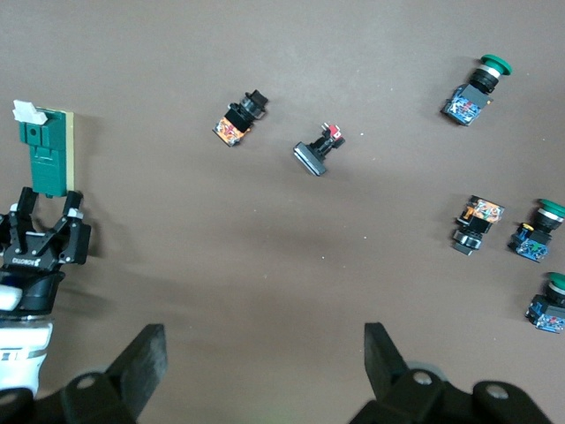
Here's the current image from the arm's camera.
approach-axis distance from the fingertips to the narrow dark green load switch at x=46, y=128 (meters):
0.303
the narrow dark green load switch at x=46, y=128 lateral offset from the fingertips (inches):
left by 11.8
